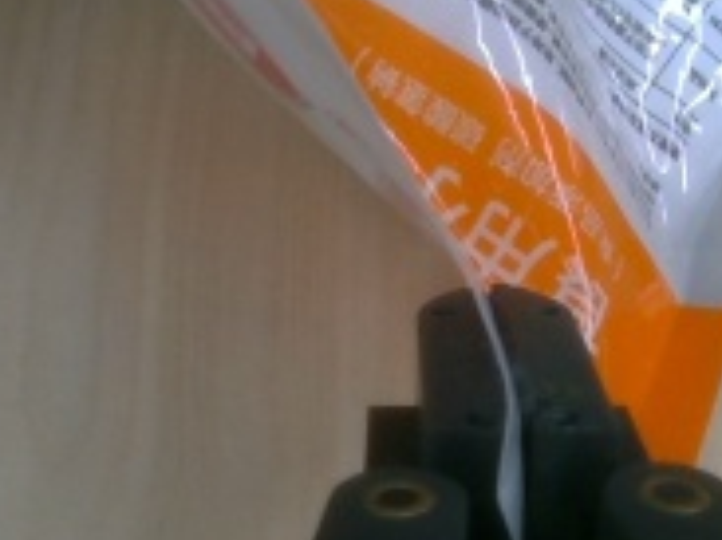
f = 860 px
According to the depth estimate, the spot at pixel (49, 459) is 0.147 m from the camera.
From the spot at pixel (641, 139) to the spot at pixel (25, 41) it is 0.115 m.
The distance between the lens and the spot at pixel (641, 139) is 0.146 m.
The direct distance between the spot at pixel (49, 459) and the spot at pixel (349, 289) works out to 0.060 m.
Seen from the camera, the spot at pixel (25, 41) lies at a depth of 0.166 m.
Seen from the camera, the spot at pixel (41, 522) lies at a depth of 0.144 m.
